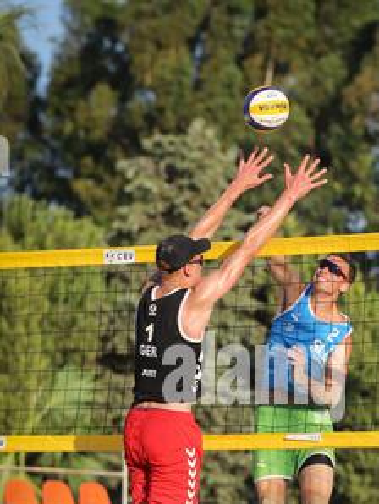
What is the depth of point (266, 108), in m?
9.20
